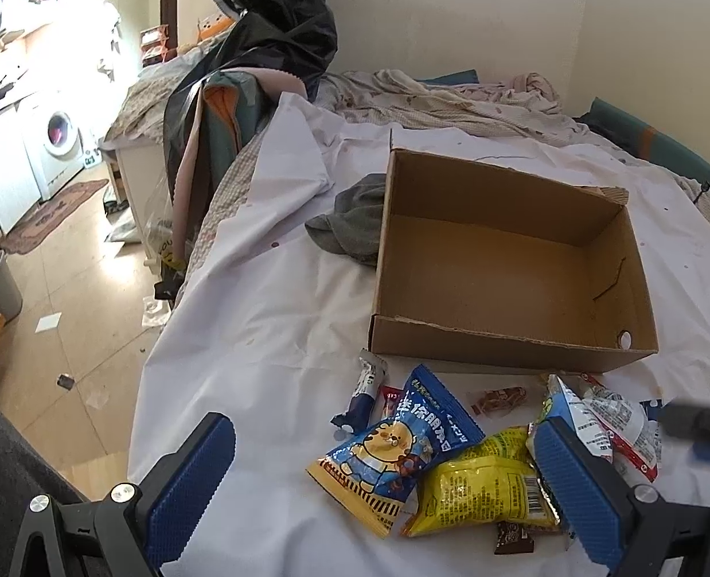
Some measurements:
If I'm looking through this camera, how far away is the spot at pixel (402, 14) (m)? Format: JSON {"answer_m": 1.33}
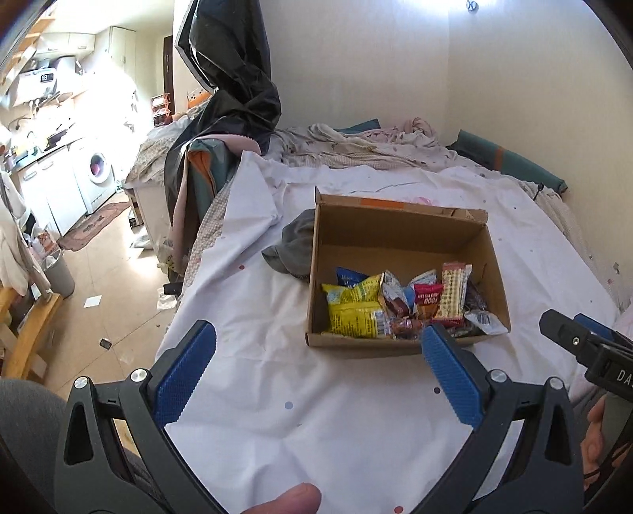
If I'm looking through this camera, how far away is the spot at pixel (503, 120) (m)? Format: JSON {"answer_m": 1.03}
